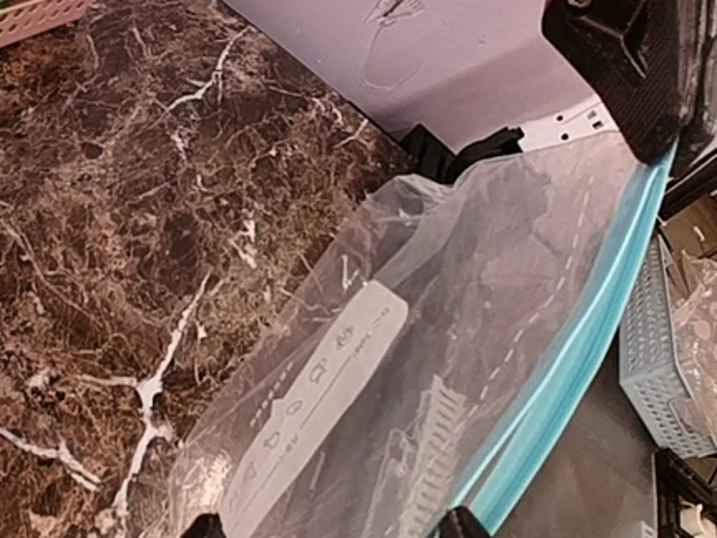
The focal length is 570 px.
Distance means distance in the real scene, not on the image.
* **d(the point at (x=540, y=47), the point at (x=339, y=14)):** 0.240 metres
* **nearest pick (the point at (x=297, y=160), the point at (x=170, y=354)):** the point at (x=170, y=354)
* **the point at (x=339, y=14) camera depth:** 0.630 metres
